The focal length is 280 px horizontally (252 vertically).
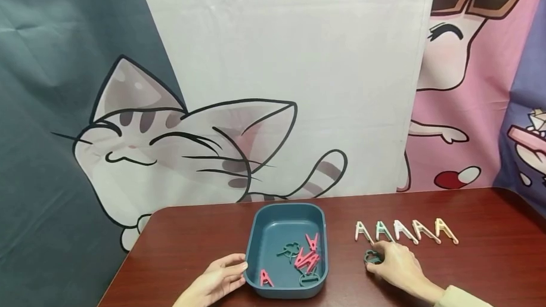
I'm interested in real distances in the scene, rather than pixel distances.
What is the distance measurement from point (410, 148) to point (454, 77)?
0.644 feet

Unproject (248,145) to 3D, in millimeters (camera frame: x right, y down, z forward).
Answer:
(-61, -22, 694)

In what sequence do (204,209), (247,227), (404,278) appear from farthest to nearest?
(204,209), (247,227), (404,278)

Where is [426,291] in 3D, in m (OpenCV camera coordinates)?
(0.251, 0.250, 0.428)

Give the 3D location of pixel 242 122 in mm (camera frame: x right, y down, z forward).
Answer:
(-71, -77, 656)

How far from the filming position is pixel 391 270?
0.478 m

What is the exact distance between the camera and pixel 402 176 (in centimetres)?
72.5

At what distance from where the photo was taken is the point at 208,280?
0.483m

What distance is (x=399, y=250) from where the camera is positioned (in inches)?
19.56

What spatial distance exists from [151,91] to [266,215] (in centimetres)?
40.2

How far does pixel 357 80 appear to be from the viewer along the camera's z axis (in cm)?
59.0

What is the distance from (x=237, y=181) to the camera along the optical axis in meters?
0.757

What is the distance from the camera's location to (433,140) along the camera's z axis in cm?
67.2

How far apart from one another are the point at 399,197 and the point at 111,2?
799 millimetres

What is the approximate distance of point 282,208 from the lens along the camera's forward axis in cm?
66.8

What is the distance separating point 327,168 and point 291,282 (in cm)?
32.1

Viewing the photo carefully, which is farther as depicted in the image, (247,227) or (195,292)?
(247,227)

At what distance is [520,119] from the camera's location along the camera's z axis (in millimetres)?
595

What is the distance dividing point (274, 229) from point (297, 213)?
0.072 m

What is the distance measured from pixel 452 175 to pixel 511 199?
0.159 metres

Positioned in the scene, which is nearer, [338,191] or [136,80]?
[136,80]

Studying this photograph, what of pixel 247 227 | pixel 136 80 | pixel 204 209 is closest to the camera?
pixel 136 80

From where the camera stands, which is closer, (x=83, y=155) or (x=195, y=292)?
(x=195, y=292)
